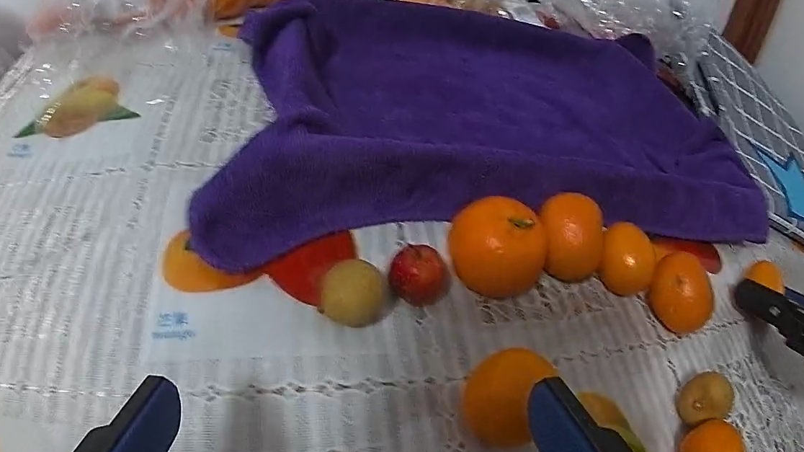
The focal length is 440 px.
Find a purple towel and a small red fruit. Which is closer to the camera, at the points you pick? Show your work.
Purple towel: at (471, 133), depth ≈ 25.5 cm
Small red fruit: at (418, 275), depth ≈ 16.7 cm
Depths: 16.7 < 25.5
Answer: small red fruit
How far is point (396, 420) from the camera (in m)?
0.145
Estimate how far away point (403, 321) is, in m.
0.171
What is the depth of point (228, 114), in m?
0.246
